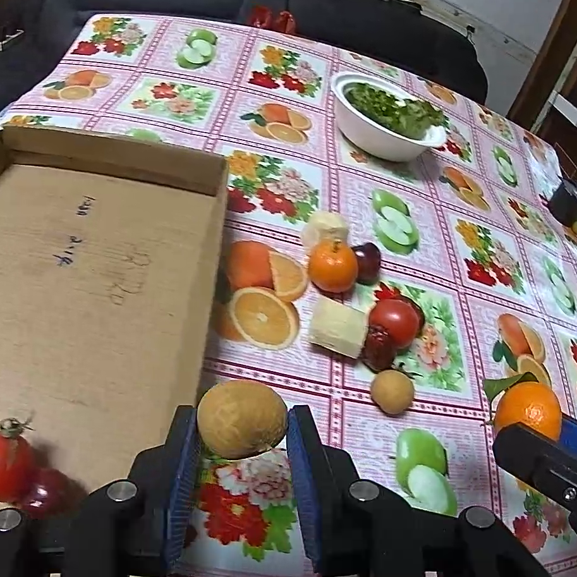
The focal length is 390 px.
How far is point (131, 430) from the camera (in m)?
0.188
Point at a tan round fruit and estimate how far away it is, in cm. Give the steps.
Pixel: (241, 419)
Opposite edges: (242, 379), (242, 459)
Apparent size = 459 - 379 = 80 px
Real size: about 2.5 cm
Depth = focal length * real size / apparent size = 390 * 2.5 / 80 = 12.2 cm
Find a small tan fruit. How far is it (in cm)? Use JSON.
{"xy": [392, 389], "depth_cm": 21.6}
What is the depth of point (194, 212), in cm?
29.2
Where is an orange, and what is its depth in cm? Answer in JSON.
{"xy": [528, 410], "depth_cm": 11.8}
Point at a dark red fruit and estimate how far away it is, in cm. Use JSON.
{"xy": [43, 490], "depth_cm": 14.1}
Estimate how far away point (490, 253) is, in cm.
35.3
